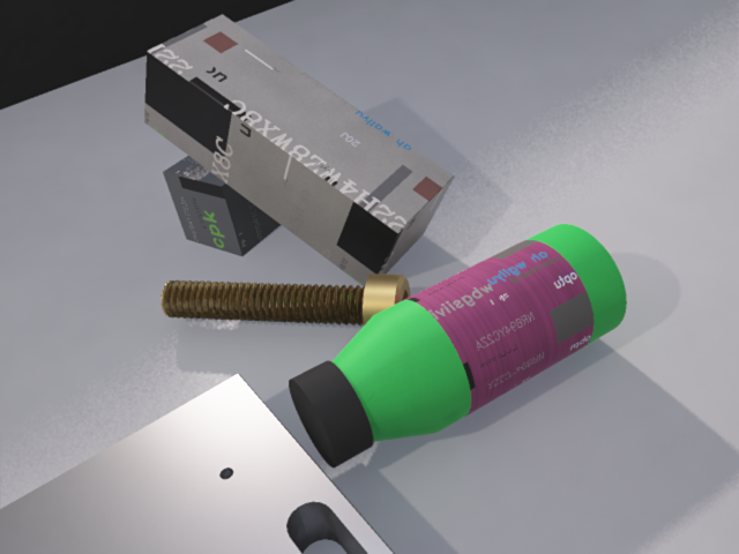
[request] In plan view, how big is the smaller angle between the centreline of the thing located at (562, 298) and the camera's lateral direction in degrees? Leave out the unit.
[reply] 31
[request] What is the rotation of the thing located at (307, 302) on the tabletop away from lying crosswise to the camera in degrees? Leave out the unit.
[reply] 12
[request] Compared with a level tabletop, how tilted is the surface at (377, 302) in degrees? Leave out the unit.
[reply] 44
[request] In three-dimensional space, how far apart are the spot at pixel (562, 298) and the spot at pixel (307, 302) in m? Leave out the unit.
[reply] 0.097
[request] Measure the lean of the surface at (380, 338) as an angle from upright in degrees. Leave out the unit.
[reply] 69
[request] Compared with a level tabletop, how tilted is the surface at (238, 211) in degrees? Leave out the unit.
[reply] 90
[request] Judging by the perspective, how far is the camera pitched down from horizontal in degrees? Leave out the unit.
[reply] 37
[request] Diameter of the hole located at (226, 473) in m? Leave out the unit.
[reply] 0.004
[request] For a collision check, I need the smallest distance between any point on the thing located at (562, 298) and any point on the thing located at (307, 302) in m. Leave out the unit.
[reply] 0.009
